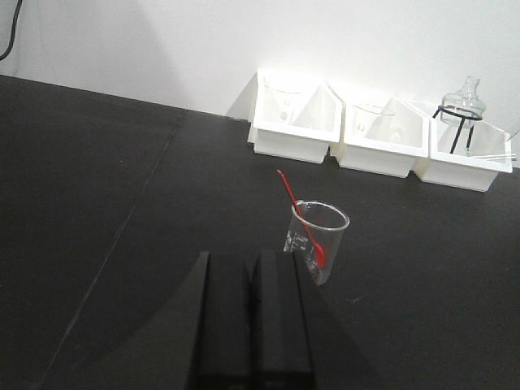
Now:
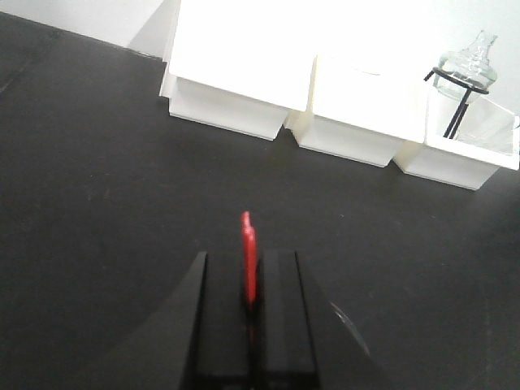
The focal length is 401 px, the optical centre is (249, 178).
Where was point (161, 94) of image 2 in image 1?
[248, 141]
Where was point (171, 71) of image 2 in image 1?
[254, 126]
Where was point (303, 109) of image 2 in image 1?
[337, 140]
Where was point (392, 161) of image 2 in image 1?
[412, 173]
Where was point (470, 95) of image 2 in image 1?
[465, 122]
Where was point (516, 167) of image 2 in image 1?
[510, 171]
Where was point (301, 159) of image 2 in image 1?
[341, 176]
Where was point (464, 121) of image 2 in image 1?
[473, 142]
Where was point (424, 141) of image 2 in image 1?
[429, 156]
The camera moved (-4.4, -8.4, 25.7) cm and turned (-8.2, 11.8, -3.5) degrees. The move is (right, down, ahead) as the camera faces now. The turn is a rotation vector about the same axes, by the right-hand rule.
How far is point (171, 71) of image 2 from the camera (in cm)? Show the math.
Match in image 1: (254, 126)
Lens distortion: small
Without the rotation = (254, 126) rotated by (8.2, -11.8, 3.5) degrees = (174, 62)
Parallax in y = 62 − 71 = -9 px, too small to triangulate
Depth by eye ≈ 40.2 cm
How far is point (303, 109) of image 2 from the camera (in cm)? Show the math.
Match in image 1: (337, 140)
Lens distortion: small
Without the rotation = (337, 140) rotated by (8.2, -11.8, 3.5) degrees = (258, 85)
Parallax in x = 258 − 303 = -45 px
Pixels from centre = 258 − 249 = 9 px
Depth = (focal length × move right − pixels from centre × move ahead) / parallax = (401 × (-4.4) − 9 × 25.7) / (-45) = (-1764.4 − 231.3) / (-45) = -1995.7 / (-45) = 44.3 cm
